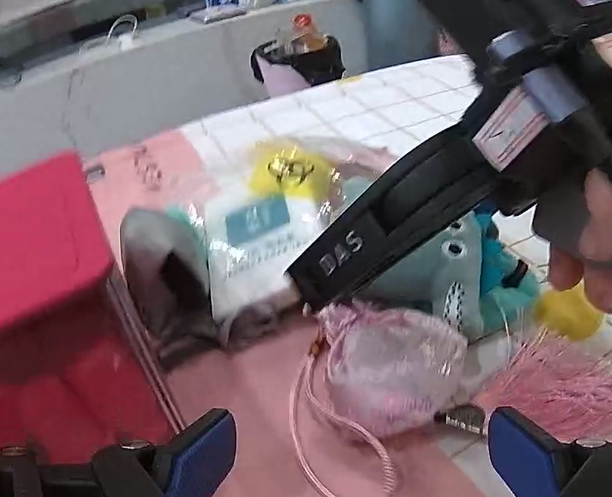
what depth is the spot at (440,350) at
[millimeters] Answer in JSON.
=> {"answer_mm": 214}
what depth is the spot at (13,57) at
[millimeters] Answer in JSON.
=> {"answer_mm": 1561}
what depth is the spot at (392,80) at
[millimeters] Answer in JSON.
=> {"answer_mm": 552}
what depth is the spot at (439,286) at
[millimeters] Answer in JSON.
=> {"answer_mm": 238}
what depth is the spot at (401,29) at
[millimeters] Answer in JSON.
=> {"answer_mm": 1615}
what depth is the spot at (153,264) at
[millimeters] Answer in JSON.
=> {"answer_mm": 254}
